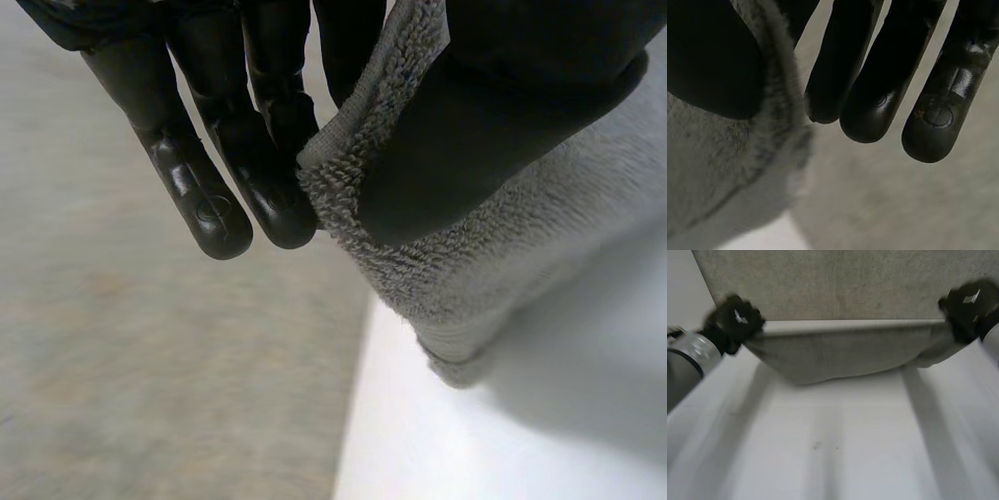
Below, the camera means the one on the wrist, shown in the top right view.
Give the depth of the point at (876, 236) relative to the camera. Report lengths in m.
Approximately 0.688 m
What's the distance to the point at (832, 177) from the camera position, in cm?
Approximately 70.0 cm
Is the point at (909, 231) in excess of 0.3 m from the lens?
Yes
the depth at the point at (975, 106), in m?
Approximately 0.638 m
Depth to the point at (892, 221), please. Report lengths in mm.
Approximately 680 mm
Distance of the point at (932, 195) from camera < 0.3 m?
No
